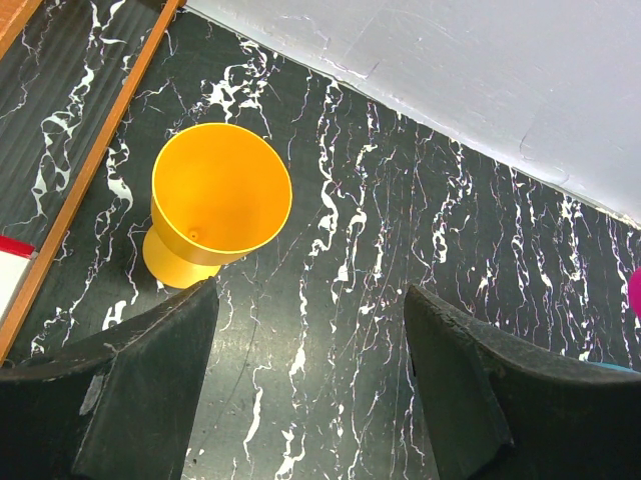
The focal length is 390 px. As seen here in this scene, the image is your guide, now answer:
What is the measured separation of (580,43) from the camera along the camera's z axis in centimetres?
44.6

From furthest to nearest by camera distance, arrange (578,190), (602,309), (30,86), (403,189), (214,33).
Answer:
1. (578,190)
2. (602,309)
3. (403,189)
4. (214,33)
5. (30,86)

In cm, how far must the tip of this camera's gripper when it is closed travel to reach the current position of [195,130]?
13.9

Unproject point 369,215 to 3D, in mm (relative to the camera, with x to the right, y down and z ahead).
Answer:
(68, -33, 483)

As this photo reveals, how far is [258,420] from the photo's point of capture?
36.7 centimetres

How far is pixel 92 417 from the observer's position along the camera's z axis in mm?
67

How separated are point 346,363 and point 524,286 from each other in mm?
328

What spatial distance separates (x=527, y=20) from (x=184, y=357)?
19.79 inches

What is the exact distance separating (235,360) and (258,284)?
0.08 m

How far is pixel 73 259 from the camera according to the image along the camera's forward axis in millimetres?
331

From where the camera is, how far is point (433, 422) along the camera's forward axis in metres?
0.11

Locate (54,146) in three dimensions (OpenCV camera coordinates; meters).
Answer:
(-0.230, -0.086, 0.345)

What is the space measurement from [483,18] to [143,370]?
501mm

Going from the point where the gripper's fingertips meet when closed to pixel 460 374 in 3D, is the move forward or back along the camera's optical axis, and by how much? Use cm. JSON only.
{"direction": "back", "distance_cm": 5.9}

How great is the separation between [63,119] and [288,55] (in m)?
0.27

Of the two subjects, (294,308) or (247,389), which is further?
(294,308)

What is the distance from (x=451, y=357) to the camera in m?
0.10

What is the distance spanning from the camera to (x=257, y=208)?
283 mm

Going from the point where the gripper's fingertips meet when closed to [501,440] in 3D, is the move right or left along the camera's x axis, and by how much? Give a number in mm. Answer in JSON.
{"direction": "right", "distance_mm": 36}

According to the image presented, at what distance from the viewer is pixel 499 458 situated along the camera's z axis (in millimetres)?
72

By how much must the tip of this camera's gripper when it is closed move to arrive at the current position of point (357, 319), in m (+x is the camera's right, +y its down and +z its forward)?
(0.051, 0.067, 0.291)

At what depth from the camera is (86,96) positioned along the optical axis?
367 millimetres

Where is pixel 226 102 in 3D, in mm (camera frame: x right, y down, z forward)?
(-96, -156, 434)

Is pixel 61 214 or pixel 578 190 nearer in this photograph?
pixel 61 214

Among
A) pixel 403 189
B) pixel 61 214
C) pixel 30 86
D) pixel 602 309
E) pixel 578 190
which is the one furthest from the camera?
pixel 578 190

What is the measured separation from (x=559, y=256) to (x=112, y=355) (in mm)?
714

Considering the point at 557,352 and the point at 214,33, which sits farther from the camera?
the point at 557,352
